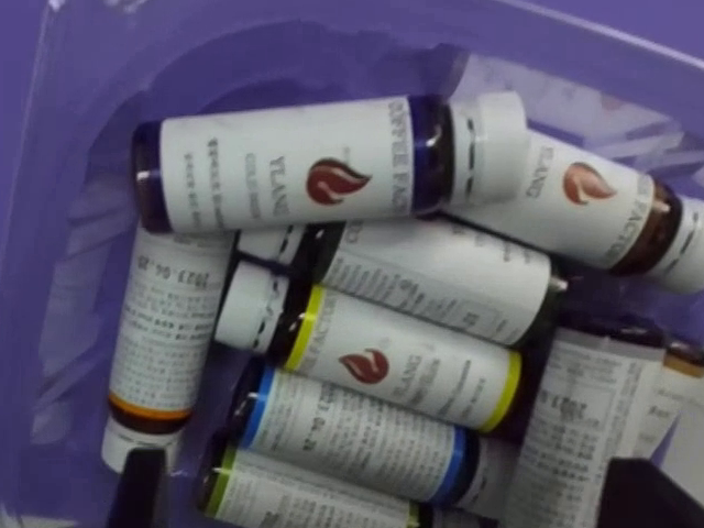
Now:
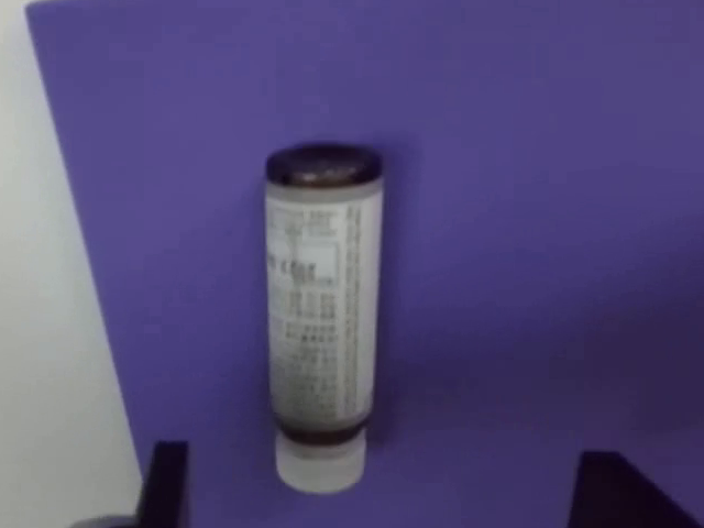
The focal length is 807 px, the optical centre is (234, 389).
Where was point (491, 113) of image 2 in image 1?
out of view
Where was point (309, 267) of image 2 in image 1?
moved
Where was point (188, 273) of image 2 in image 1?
out of view
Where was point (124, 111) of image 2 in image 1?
out of view
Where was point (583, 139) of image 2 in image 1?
out of view
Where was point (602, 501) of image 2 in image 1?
on the gripper
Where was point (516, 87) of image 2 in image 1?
out of view
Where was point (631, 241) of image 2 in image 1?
out of view
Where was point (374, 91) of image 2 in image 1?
out of view
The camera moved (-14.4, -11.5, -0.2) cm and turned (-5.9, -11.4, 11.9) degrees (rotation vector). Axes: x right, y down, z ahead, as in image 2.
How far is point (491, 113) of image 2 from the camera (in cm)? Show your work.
Match in image 1: out of view, so can't triangulate
Depth ≈ 16.6 cm
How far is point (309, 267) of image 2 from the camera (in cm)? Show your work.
Match in image 1: it moved, so can't triangulate
Depth ≈ 16.7 cm
